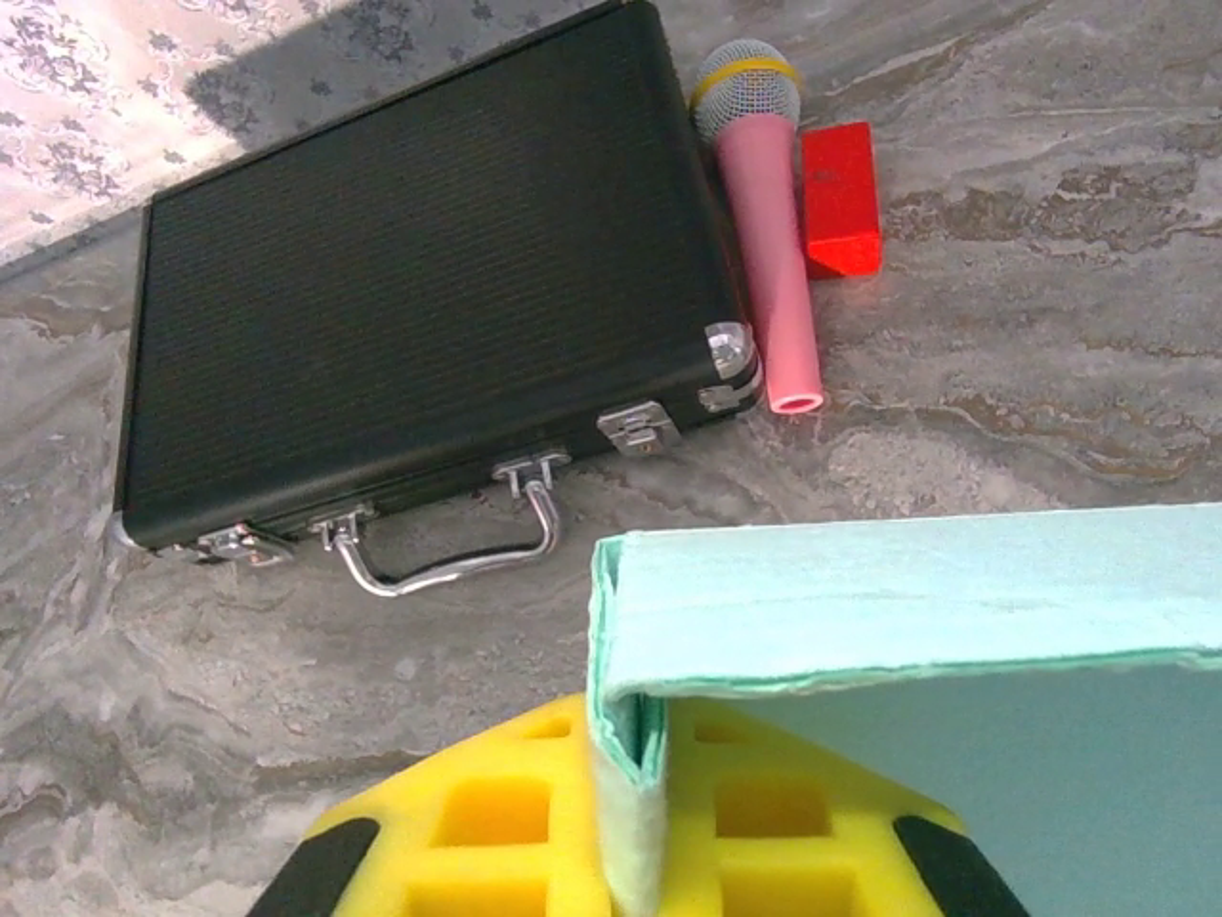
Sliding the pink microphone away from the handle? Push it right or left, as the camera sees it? right
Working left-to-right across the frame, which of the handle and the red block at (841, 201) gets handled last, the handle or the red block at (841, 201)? the red block
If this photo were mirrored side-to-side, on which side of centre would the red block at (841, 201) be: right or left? left
